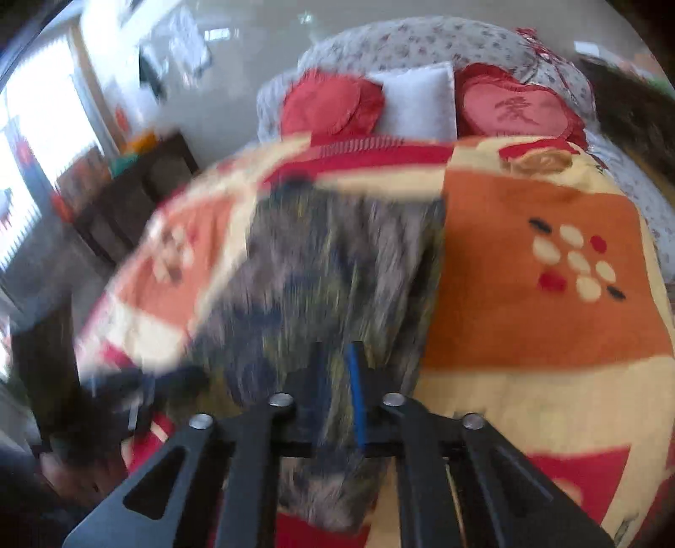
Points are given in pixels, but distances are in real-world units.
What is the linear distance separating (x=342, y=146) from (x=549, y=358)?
1.485 feet

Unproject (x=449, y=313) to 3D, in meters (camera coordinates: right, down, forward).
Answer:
(0.097, 0.026, 0.208)

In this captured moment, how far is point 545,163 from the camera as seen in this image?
0.28m

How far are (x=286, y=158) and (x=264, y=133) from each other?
2.135 ft

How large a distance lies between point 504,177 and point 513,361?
0.22 m

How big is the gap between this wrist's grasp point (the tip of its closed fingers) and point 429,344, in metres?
0.11

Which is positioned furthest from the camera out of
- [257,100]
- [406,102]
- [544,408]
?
[257,100]

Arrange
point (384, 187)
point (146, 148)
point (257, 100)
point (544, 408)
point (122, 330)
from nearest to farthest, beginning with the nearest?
point (544, 408) < point (384, 187) < point (122, 330) < point (257, 100) < point (146, 148)

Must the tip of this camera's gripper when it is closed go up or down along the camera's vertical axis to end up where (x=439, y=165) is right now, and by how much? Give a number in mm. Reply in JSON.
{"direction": "up", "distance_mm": 190}

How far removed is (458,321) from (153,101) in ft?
7.36

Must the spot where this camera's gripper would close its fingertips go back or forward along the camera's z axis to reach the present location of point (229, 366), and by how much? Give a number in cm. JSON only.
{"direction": "forward", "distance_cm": 5.6}

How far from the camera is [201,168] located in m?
1.64

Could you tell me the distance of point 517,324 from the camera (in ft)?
0.60

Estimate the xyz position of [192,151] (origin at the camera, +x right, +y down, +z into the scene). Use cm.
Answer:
(-108.2, -97.5, 152.8)

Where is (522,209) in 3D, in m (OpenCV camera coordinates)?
(0.206, -0.082, 0.228)

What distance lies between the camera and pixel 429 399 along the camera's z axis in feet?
0.59

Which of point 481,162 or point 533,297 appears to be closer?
point 533,297

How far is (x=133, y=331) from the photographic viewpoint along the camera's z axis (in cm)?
33.6

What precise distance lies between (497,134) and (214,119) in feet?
5.13

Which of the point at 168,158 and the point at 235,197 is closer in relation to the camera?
the point at 235,197

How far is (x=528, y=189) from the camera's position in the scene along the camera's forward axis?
0.24 meters

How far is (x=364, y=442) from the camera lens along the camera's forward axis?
0.218 ft

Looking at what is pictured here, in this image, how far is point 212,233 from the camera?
390 millimetres

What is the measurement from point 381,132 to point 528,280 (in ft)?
1.93

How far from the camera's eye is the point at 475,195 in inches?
9.76

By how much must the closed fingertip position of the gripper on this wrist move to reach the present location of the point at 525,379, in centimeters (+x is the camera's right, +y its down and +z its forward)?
(16.0, 4.7, 3.9)

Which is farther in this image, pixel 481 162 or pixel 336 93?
pixel 336 93
